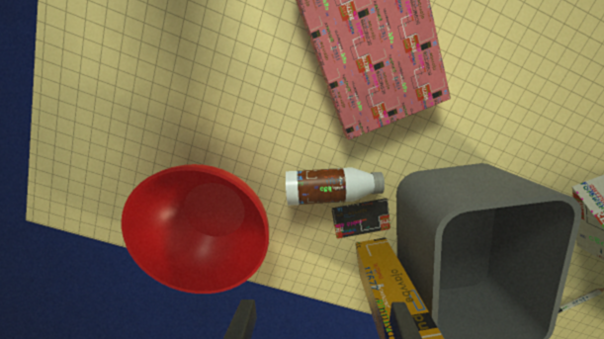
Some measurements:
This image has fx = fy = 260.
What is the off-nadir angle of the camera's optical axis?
17°.
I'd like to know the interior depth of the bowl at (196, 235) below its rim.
6.9 cm.
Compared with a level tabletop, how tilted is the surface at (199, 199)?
0°.
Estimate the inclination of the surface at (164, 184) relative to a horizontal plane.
59°.
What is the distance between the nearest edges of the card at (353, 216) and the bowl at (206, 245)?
10.1 cm.
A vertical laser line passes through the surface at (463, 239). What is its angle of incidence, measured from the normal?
0°.
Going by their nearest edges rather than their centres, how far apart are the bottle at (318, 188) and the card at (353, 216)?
2.3 cm.
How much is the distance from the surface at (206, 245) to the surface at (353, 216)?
22.4 cm.
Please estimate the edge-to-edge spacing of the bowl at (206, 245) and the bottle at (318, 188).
3.0 cm.
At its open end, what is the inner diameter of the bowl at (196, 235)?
16.5 cm.
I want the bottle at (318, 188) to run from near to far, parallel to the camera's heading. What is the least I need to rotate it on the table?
88°.
